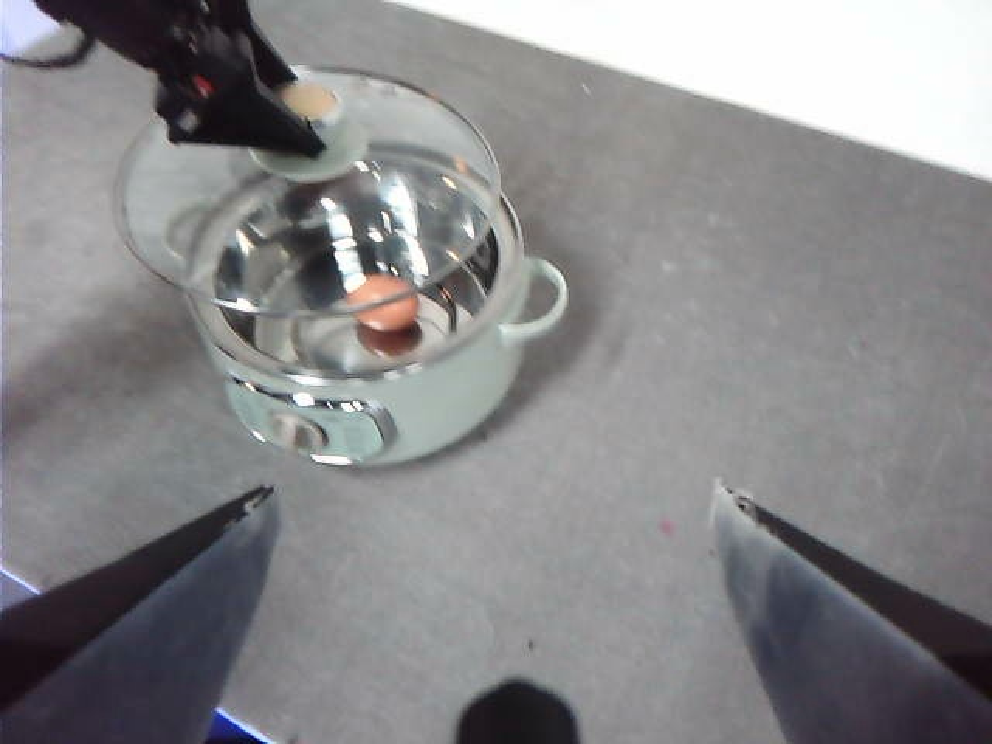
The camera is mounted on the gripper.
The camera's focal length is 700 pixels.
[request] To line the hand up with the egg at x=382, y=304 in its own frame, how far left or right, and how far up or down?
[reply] 3.5 in to the left, 2.5 in down
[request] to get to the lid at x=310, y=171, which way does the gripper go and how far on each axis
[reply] 5.6 in to the left, 0.9 in up, 16.2 in forward
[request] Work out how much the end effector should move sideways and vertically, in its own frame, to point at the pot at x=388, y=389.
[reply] 3.0 in to the left, 3.9 in down
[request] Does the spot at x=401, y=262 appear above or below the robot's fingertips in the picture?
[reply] Above
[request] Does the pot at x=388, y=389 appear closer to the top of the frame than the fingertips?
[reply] Yes
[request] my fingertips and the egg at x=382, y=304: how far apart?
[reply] Roughly 14.9 in
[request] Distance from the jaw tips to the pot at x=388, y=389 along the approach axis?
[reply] Roughly 11.6 in
